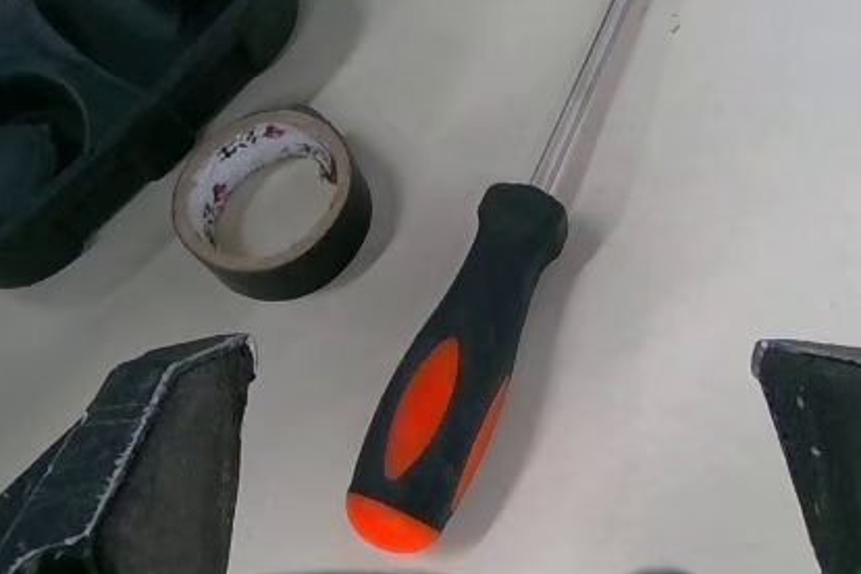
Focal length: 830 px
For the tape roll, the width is 47 mm.
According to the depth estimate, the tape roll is 227 mm from the camera.
